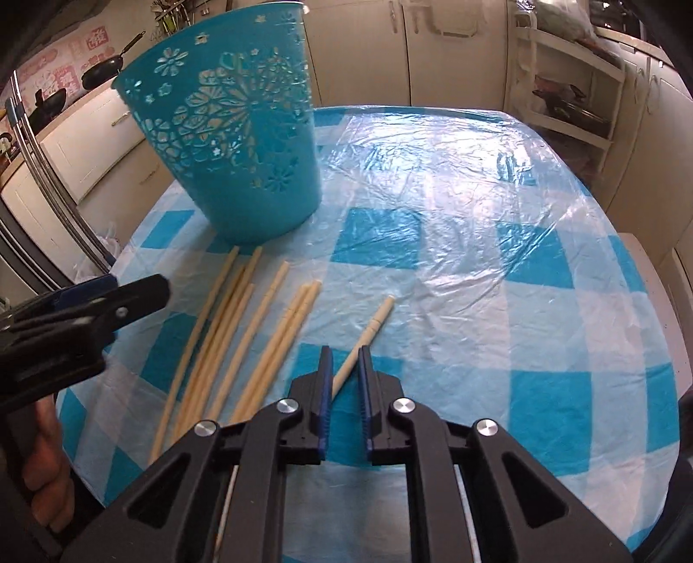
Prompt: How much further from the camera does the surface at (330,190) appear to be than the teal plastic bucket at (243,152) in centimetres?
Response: 8.7

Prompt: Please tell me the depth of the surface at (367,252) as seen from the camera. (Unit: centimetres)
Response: 17.0

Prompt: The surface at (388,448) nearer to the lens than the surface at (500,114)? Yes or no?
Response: yes

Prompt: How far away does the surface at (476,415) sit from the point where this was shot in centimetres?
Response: 10.2

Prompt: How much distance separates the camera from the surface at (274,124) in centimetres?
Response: 12.8

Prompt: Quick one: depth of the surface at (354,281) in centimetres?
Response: 15.8

